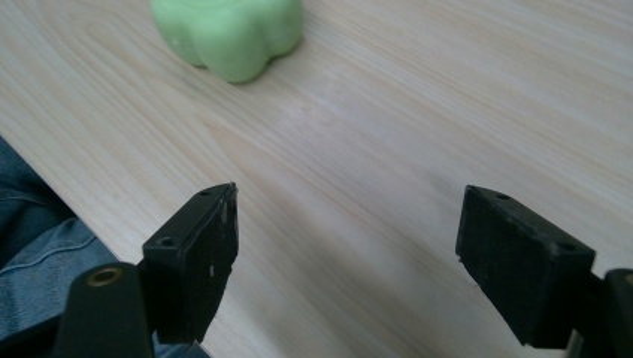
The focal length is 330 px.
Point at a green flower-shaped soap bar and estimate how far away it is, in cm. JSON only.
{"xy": [224, 35], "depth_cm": 12.9}
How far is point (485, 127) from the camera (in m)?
0.139
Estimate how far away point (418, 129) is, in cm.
14.2
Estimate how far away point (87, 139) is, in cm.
15.7
